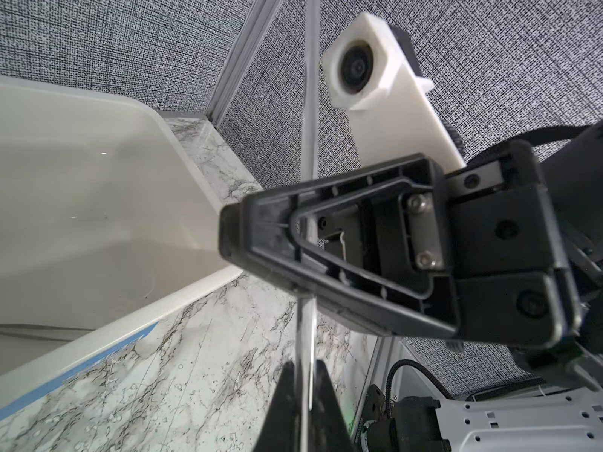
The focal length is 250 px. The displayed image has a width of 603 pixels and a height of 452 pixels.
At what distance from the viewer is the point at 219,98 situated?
2.357 ft

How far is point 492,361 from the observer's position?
622mm

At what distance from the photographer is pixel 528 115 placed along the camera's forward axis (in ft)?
1.497

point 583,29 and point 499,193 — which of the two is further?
point 583,29

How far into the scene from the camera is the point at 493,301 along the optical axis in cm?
8.4

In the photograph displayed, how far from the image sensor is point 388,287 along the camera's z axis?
81 mm

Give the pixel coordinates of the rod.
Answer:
(309,117)

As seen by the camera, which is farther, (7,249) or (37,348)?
(7,249)

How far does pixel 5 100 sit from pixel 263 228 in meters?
0.315

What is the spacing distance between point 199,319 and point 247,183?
0.350 m

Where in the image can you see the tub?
(182, 156)

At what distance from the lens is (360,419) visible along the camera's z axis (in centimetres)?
45.0

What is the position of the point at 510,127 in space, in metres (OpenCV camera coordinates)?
(0.385, -0.170, 0.472)

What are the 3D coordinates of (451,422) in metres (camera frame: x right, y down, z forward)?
(0.205, 0.253, 0.342)

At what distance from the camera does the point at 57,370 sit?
141 millimetres

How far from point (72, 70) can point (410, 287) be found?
0.614 metres

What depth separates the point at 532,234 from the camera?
0.278 ft

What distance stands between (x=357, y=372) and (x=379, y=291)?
1.711 ft

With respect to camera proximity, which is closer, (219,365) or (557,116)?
(219,365)
